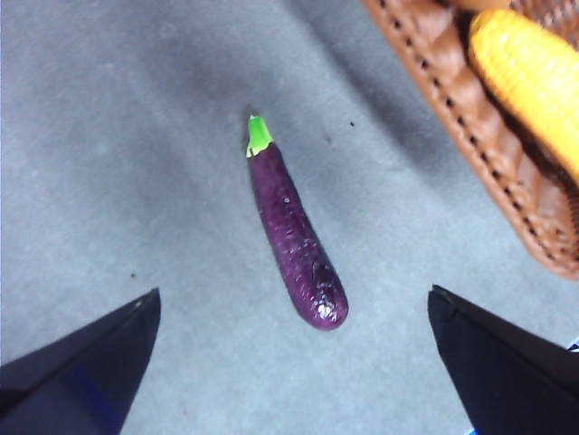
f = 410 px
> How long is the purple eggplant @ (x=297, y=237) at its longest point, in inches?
6.2 inches
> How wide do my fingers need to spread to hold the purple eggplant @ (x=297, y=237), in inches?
1.3 inches
